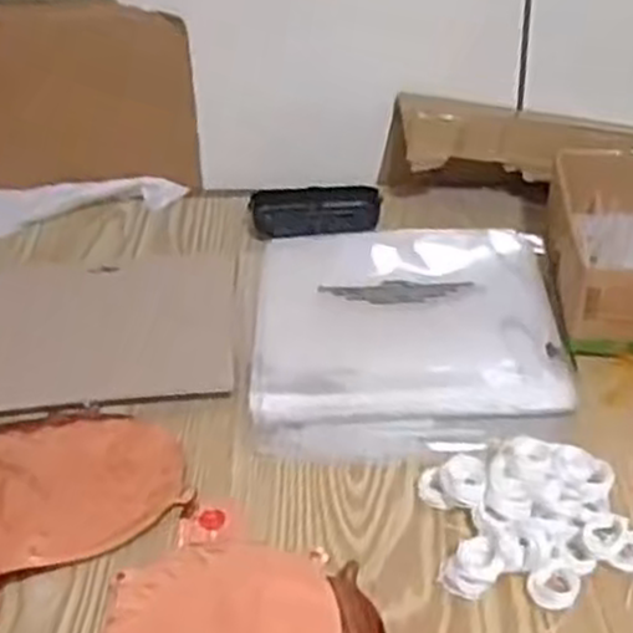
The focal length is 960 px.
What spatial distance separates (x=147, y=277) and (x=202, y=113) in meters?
0.260

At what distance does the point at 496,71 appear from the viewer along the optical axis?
1098 mm

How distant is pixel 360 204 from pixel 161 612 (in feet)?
1.396

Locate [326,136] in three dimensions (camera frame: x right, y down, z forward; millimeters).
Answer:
(11, -203, 1071)

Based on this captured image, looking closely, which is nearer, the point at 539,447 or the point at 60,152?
the point at 539,447

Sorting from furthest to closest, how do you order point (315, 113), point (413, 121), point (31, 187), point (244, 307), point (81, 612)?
point (315, 113), point (31, 187), point (413, 121), point (244, 307), point (81, 612)

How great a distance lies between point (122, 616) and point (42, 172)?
50.2 centimetres

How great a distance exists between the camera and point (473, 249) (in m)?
0.754

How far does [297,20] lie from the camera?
1.000 meters

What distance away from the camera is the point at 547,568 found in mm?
525

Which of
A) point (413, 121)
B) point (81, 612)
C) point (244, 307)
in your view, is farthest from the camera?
point (413, 121)

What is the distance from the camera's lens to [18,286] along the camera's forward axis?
786 mm

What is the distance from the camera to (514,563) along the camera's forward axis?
0.526 meters

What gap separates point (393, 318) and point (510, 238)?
12.9 centimetres

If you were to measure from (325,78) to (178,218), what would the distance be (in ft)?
0.933

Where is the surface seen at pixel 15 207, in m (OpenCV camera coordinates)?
(-0.273, -0.100, 0.870)

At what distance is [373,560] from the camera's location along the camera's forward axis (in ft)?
1.794

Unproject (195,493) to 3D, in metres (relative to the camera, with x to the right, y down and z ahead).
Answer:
(-0.072, 0.105, 0.588)

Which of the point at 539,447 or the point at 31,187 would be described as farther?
the point at 31,187

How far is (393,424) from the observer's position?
2.046 feet

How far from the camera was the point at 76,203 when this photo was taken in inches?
34.31

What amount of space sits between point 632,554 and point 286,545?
190 millimetres

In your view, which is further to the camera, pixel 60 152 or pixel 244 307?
pixel 60 152
